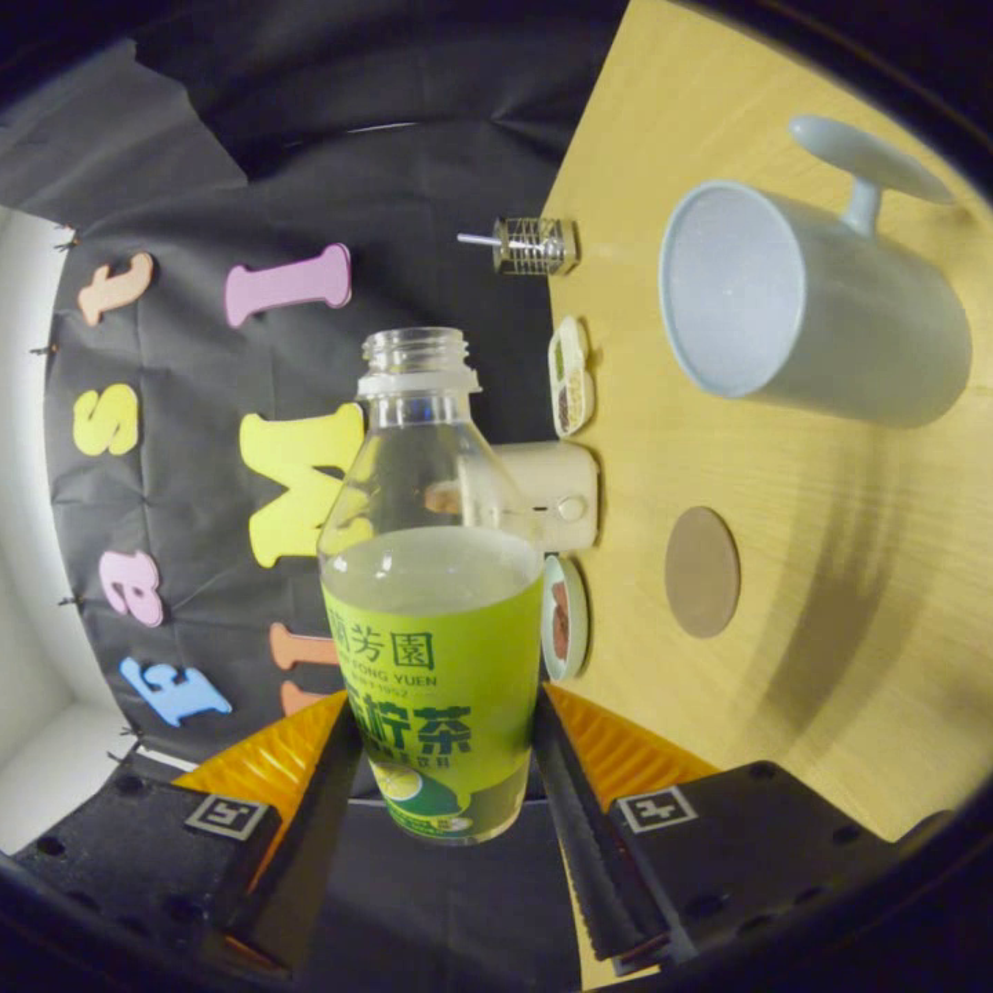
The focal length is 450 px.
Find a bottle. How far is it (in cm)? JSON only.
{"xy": [432, 526], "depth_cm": 9.3}
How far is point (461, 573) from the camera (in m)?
0.091
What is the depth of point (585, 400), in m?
0.476
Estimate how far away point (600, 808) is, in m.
0.062
